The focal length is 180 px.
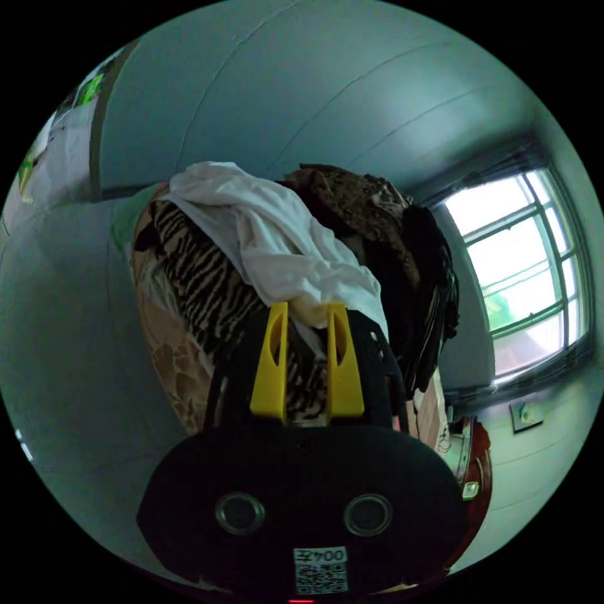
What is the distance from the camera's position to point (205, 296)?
1.068 feet

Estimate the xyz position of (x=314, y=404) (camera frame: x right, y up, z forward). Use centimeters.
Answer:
(2.4, -20.9, 35.3)

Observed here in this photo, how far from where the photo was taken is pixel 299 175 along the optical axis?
631mm

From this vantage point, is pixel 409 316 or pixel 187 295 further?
pixel 409 316

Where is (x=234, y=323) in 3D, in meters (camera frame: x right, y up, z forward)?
(-0.131, -0.028, 0.321)

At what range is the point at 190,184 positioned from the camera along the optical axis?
1.247ft

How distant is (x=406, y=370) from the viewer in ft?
2.684

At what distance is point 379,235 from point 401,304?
29.8cm

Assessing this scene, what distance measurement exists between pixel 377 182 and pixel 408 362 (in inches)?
37.89

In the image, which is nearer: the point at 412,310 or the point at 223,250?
the point at 223,250

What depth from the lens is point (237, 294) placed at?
339mm

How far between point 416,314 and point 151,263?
101.4 centimetres

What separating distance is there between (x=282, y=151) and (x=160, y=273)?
5.701 ft

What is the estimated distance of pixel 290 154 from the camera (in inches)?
54.78

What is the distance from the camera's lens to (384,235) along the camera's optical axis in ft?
2.060

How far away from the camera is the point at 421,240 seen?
0.619 m

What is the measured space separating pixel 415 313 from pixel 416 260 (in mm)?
243

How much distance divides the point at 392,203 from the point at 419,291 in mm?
418

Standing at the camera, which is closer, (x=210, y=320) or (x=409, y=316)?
(x=210, y=320)

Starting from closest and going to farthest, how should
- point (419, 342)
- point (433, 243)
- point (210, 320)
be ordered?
point (210, 320) < point (433, 243) < point (419, 342)

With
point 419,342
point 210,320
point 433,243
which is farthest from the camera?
point 419,342

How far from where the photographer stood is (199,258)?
341mm

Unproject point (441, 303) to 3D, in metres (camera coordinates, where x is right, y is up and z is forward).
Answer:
(0.725, 0.024, 0.765)
